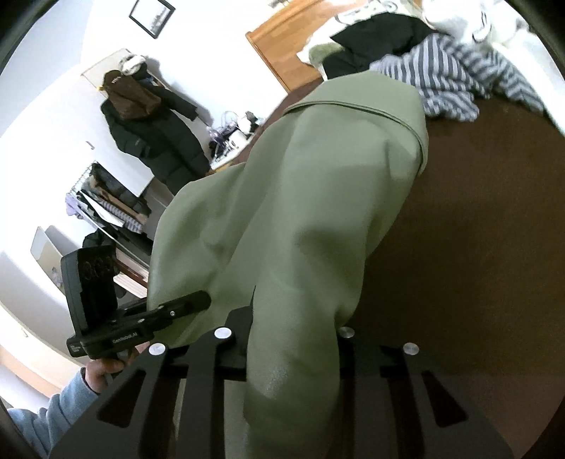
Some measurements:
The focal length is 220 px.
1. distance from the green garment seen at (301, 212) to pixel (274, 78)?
143.8 cm
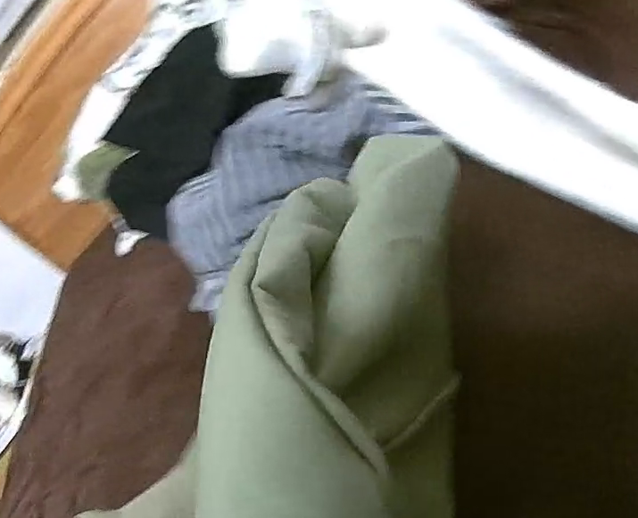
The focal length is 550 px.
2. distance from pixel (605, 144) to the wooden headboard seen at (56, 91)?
123.2 cm
